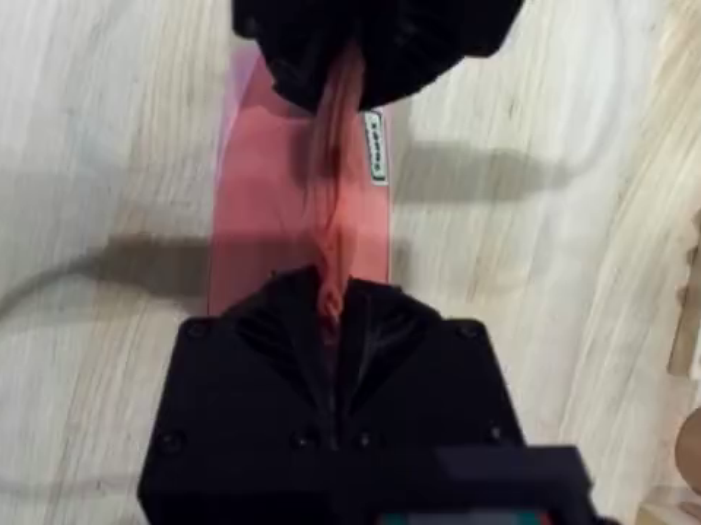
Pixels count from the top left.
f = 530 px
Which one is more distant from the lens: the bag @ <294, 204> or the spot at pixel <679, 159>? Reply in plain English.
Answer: Looking at the bag @ <294, 204> and the spot at pixel <679, 159>, the one further back is the spot at pixel <679, 159>.
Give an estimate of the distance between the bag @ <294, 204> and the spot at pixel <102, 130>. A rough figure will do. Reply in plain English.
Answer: From the bag @ <294, 204> to the spot at pixel <102, 130> it is 11 centimeters.
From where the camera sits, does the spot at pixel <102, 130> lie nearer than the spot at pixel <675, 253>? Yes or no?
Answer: yes
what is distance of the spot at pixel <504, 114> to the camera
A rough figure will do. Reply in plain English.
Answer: The estimated depth of the spot at pixel <504, 114> from the camera is 30 centimeters.
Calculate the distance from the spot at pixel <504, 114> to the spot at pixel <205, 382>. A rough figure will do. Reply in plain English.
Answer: Straight-line distance, the spot at pixel <504, 114> to the spot at pixel <205, 382>: 24 centimeters.
